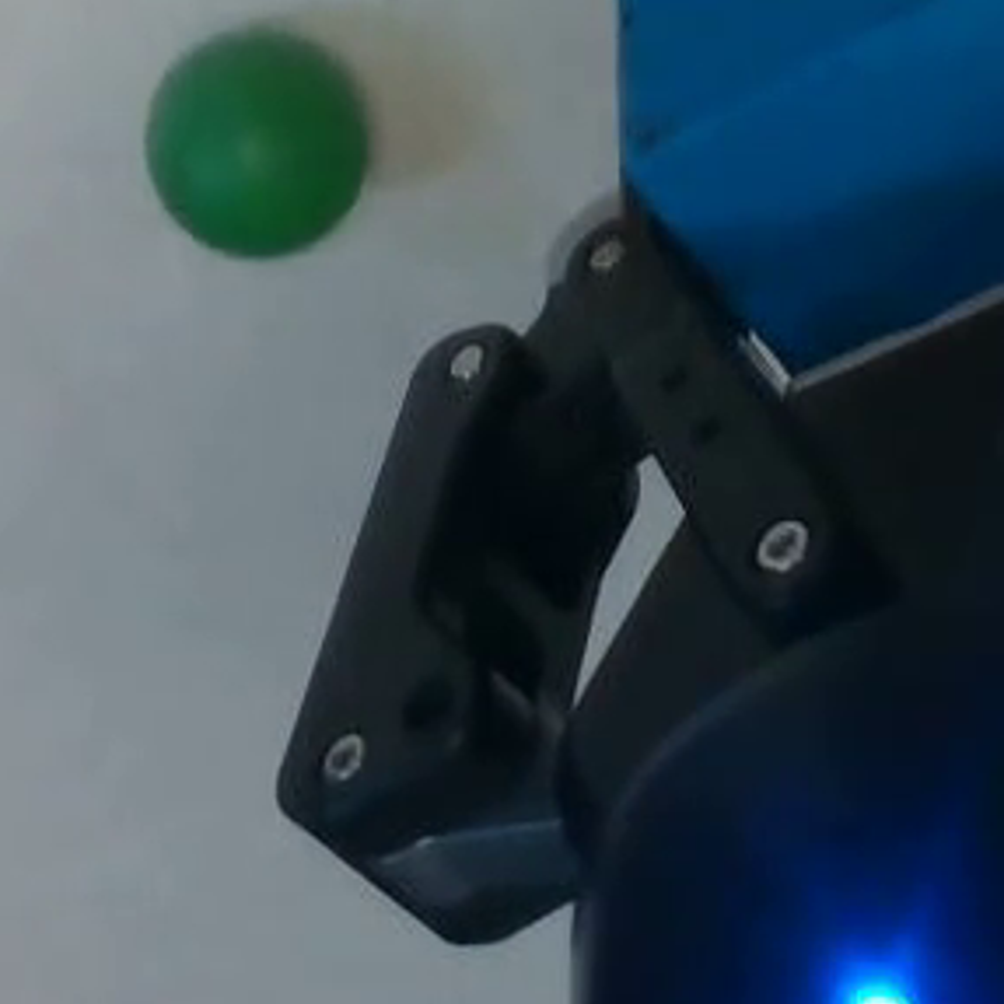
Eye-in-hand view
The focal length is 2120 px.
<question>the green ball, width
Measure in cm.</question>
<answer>4.2</answer>
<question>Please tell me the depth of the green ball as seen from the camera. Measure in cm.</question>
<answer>40.3</answer>
